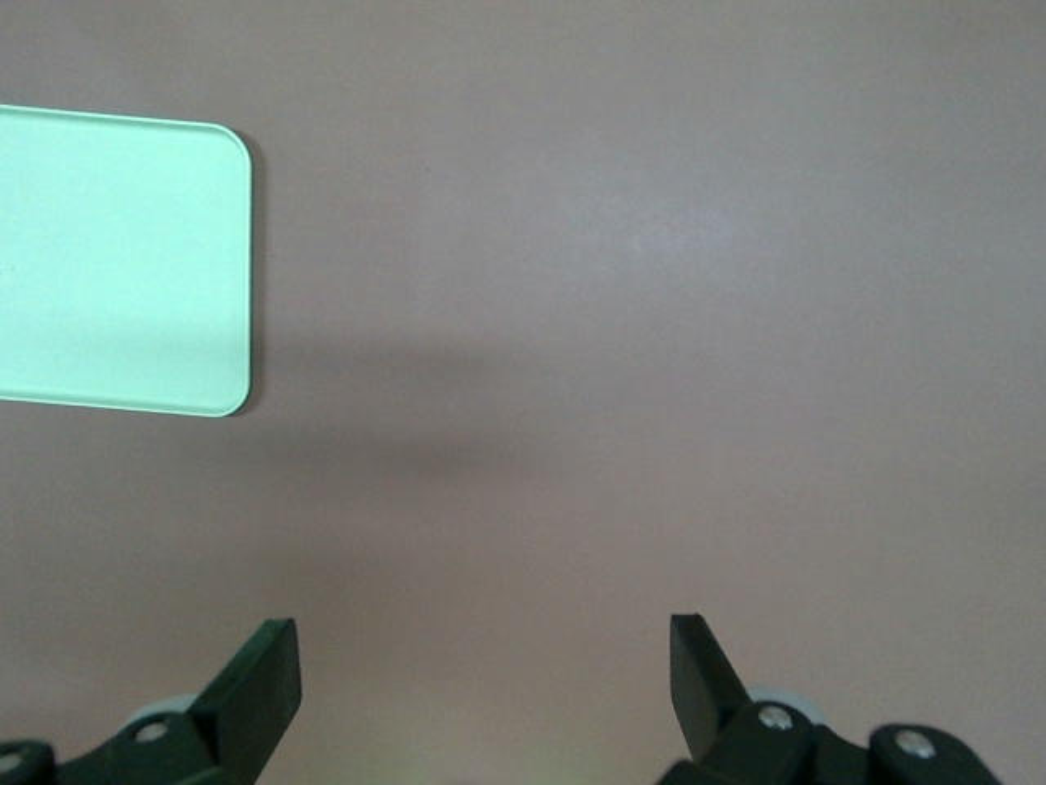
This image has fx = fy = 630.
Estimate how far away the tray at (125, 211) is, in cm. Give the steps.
Actual size ≈ 26.7 cm
Edges: (123, 407), (126, 116)
Apparent size = sqrt((126 - 123)^2 + (407 - 116)^2) = 291 px
Depth = focal length * actual size / apparent size = 630 * 26.7 / 291 = 57.8 cm
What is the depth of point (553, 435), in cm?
60.9
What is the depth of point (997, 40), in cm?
53.6
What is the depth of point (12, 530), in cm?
63.8
